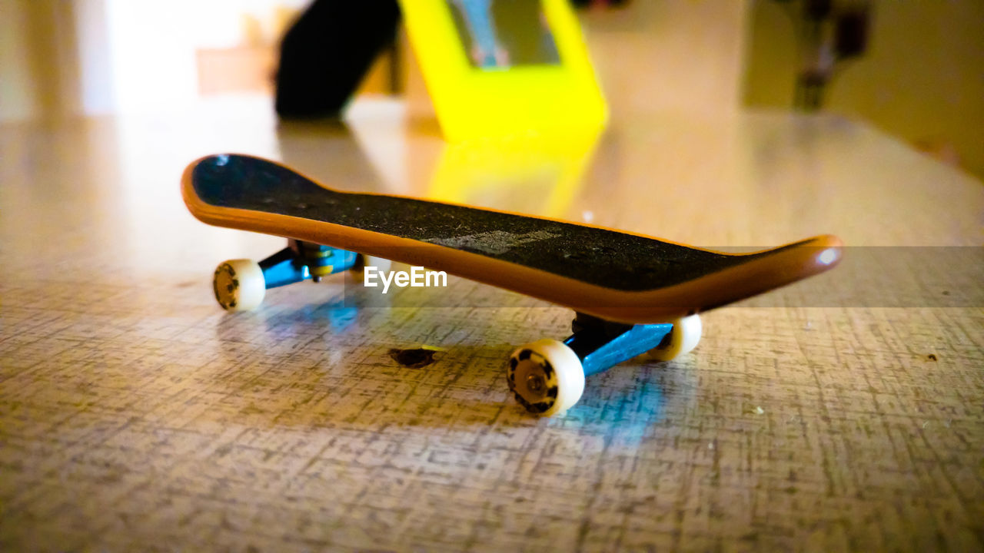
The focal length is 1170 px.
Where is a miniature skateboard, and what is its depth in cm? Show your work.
Location: (492, 253)
Opposite edges: (187, 203), (836, 263)
Apparent span = √((836 - 187)² + (263 - 203)²) = 652 px
True span ≈ 7.9 cm
Distance from the camera = focal length · true span / apparent span = 1170 · 7.9 / 652 = 14.2 cm
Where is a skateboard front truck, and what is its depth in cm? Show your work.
Location: (590, 354)
Opposite edges: (510, 384), (699, 321)
Apparent span = √((699 - 510)² + (384 - 321)²) = 199 px
True span ≈ 2.2 cm
Distance from the camera = focal length · true span / apparent span = 1170 · 2.2 / 199 = 12.9 cm
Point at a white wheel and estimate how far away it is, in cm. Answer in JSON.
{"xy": [546, 377], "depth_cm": 12.8}
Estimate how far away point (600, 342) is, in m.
0.133
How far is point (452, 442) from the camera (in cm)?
12.5
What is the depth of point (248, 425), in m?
0.127
